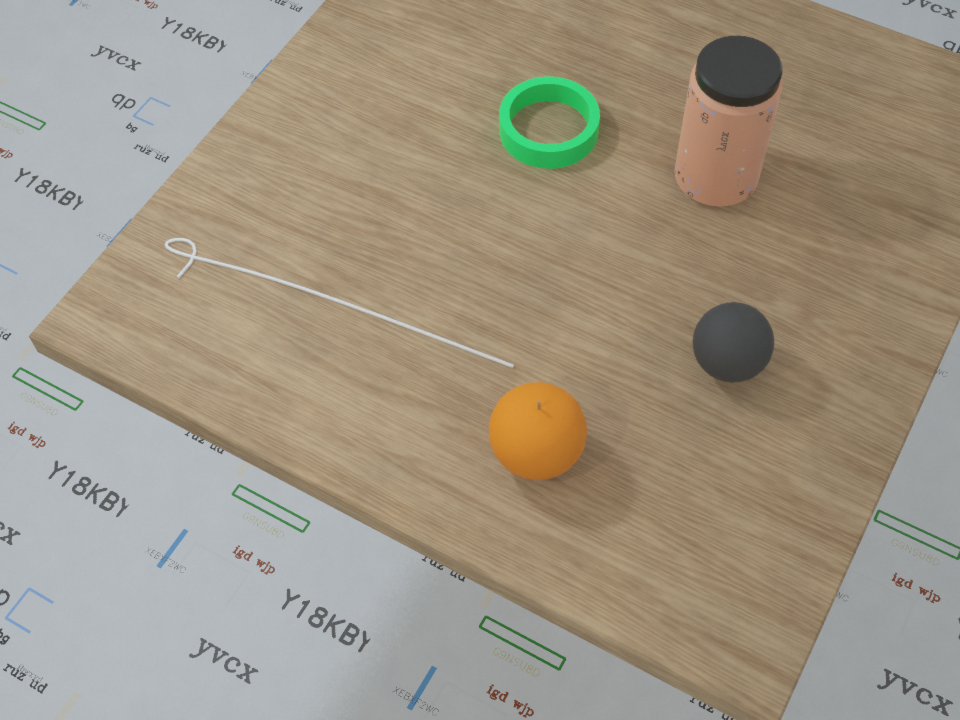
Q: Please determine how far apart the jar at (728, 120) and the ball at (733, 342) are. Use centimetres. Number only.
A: 19.3
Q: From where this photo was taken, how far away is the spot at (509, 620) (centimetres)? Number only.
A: 171.7
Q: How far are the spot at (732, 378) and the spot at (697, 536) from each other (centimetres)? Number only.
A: 13.5
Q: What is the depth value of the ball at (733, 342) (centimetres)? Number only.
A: 105.1
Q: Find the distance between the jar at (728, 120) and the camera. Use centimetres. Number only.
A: 109.8
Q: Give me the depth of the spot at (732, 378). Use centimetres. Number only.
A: 106.9
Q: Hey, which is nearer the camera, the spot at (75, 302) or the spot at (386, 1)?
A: spot at (75, 302)
